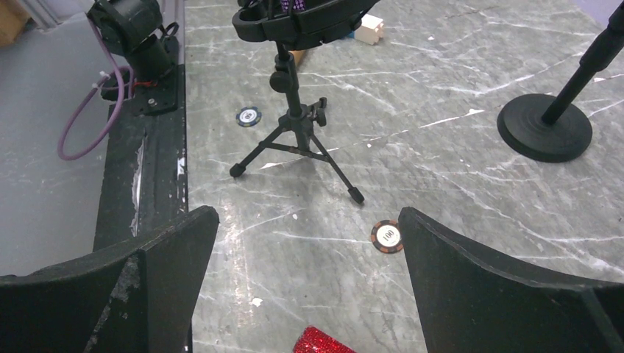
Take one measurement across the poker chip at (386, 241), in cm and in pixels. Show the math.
Real size: about 3.9 cm
Opposite edges: (381, 220), (389, 253)
Apparent size = sqrt((389 - 381)^2 + (253 - 220)^2) = 34 px
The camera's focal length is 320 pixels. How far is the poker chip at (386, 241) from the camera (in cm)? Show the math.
Depth = focal length * real size / apparent size = 320 * 3.9 / 34 = 36.7 cm
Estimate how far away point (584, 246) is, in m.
0.342
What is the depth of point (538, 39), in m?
0.525
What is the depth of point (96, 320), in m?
0.071
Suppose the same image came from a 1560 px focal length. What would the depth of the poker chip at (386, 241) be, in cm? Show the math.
Depth = focal length * real size / apparent size = 1560 * 3.9 / 34 = 178.9 cm
